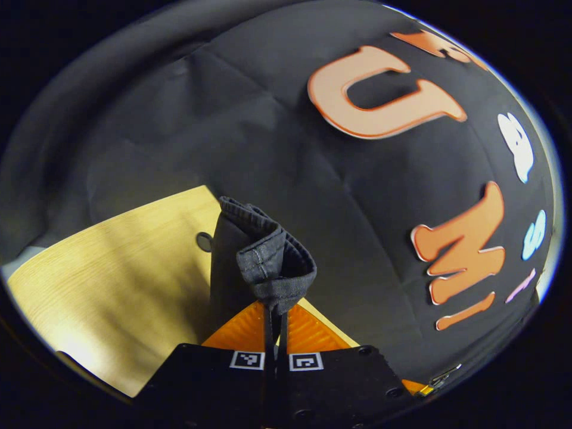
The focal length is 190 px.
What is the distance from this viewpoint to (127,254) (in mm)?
234

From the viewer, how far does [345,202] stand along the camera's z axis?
0.43m

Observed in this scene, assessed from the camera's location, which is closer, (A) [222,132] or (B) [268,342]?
(B) [268,342]

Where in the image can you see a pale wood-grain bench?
(117, 280)

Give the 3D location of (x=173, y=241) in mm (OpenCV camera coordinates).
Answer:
(-233, 62, 344)

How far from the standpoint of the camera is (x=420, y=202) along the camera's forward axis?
354 millimetres

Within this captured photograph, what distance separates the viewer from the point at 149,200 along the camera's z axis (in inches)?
20.55

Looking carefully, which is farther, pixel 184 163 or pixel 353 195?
pixel 184 163

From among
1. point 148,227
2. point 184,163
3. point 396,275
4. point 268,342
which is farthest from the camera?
point 184,163

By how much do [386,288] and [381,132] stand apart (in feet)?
1.56

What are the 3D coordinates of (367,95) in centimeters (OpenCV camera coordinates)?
(18.0, -29.0, 30.7)

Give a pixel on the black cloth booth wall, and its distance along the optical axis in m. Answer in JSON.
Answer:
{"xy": [254, 131], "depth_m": 0.445}

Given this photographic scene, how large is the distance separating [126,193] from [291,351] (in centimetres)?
68.7

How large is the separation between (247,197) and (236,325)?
0.46 metres

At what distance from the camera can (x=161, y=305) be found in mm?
232

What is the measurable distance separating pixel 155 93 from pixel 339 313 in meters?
0.98

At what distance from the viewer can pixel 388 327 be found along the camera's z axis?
533 mm

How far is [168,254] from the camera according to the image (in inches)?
12.38

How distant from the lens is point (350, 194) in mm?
413

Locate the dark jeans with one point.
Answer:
(263,262)
